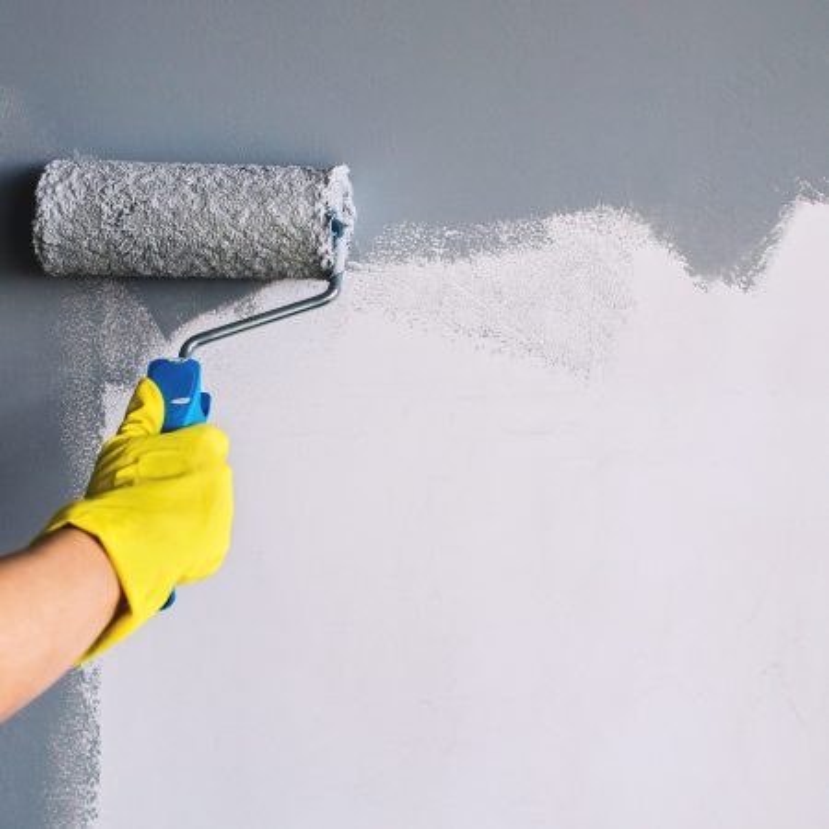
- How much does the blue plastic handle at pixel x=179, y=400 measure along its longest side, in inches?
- 6.4in
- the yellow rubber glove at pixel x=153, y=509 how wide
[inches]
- 4.2in
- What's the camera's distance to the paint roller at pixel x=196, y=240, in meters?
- 1.330m
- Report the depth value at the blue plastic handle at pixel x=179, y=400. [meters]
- 1.286m
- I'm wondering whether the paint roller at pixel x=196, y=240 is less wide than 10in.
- Yes
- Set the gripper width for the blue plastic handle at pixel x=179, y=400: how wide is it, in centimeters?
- 2.9cm
